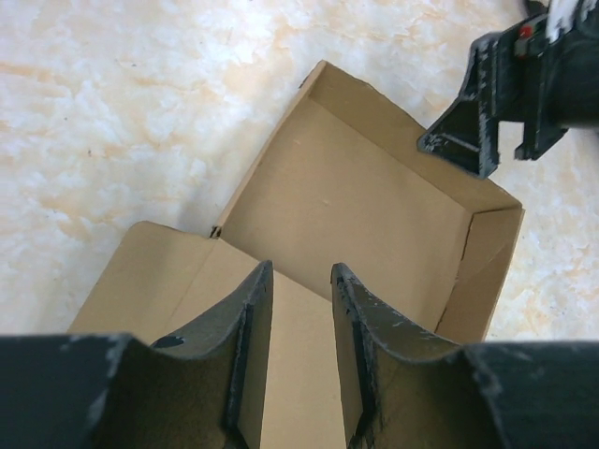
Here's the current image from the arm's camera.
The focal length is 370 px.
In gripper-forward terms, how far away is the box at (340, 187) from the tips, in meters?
0.193 m
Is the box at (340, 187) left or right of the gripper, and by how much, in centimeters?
Right by 3.4 cm
